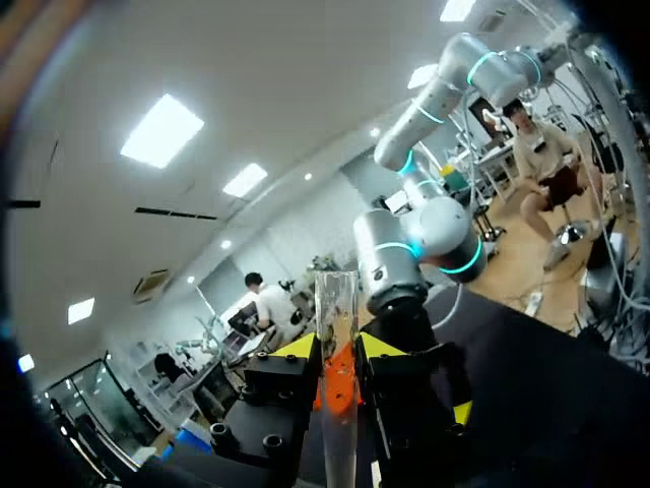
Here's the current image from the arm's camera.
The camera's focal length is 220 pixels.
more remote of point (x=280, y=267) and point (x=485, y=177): Point (x=280, y=267)
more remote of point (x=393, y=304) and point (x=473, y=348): Point (x=473, y=348)
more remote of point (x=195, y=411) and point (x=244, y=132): Point (x=195, y=411)
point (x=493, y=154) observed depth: 7.6 feet
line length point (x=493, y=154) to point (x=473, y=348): 10.8 feet
